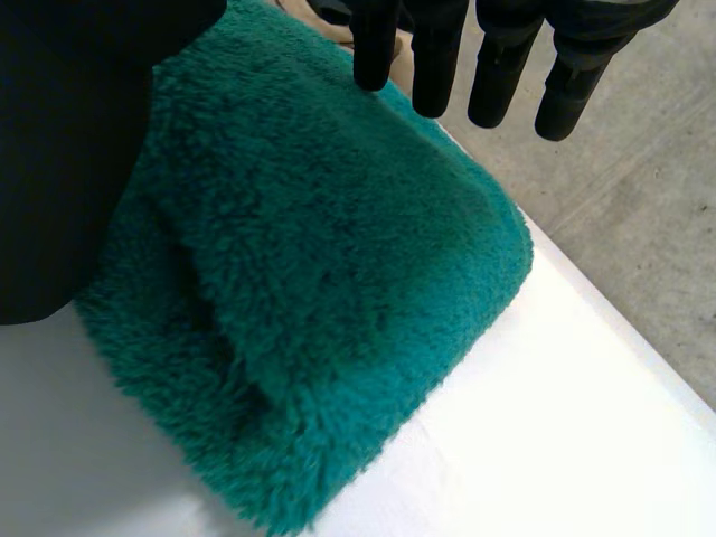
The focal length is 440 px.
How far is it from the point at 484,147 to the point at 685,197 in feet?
0.890

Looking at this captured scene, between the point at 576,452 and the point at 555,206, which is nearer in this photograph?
the point at 576,452

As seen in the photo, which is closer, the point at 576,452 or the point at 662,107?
the point at 576,452

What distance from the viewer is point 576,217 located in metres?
0.607

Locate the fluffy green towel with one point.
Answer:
(337, 291)

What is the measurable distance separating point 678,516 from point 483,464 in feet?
0.478

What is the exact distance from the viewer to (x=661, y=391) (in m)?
0.397

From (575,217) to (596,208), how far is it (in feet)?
0.093

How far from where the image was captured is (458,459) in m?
0.142

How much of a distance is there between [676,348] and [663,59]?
0.361 metres

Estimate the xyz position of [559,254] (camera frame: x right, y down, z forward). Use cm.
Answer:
(27.0, -1.4, 57.6)

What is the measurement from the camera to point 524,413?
18.7 cm

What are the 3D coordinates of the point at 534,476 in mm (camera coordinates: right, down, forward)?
(66, 78, 161)

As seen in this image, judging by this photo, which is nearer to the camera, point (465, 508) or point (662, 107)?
point (465, 508)

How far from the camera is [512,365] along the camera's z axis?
0.699ft

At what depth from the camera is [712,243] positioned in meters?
0.519

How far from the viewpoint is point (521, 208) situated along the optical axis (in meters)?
0.652

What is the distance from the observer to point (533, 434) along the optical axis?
180mm
